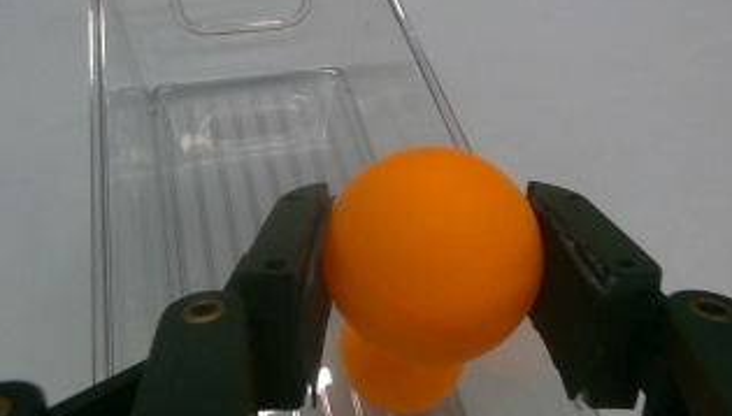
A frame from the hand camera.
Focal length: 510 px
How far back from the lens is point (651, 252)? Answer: approximately 8.8 in
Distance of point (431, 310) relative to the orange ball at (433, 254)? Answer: approximately 0.4 in
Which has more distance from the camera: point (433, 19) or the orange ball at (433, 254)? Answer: point (433, 19)
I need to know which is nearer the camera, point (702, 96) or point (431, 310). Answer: point (431, 310)
